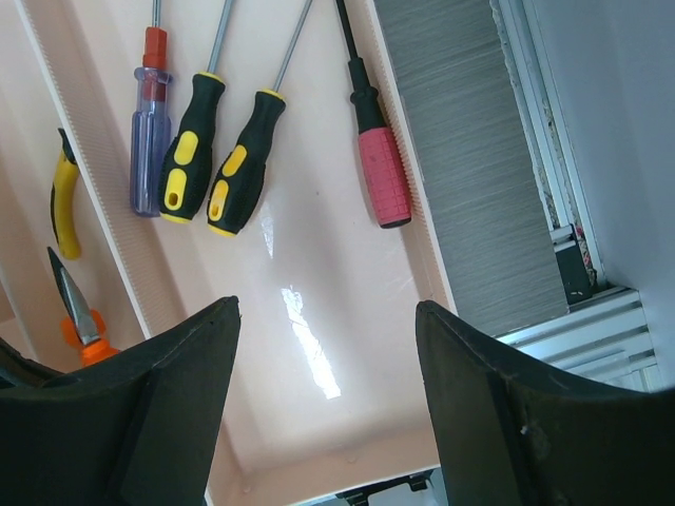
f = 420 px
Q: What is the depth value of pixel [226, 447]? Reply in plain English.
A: Pixel [226, 447] has a depth from the camera of 26.5 cm.
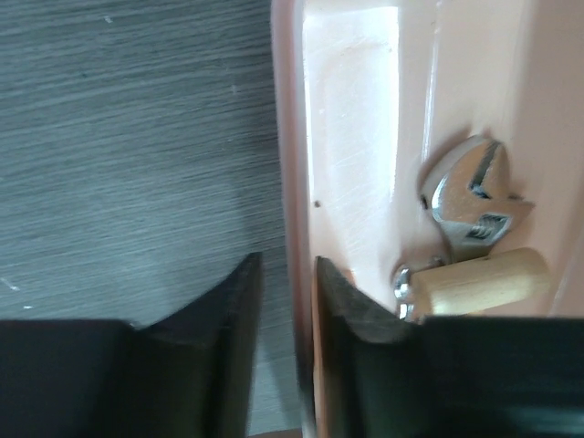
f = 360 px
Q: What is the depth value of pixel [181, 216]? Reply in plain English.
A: Pixel [181, 216] has a depth from the camera of 18.9 cm.
